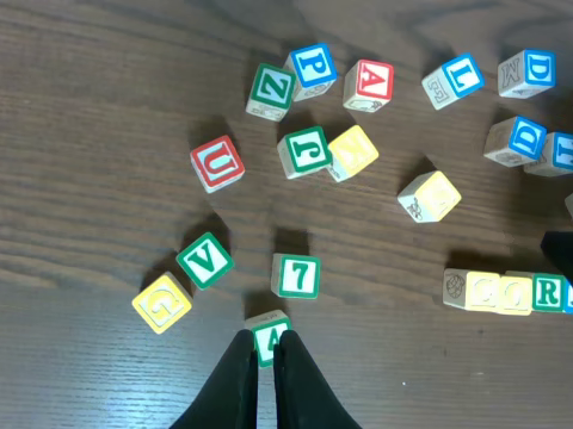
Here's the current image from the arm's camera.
Should the camera swing right or left to bring the blue-edged cube @ (x=516, y=137) toward the centre of the view?
[A] right
[B] left
[A] right
From this camera angle, which side of the blue-edged cube @ (x=516, y=137) should you search to find the yellow cube @ (x=162, y=302): left or right?
[A] right
[B] left
[B] left
To fix the centring error on the yellow cube @ (x=162, y=302), should the camera be rotated left or right?
[A] left
[B] right
[A] left
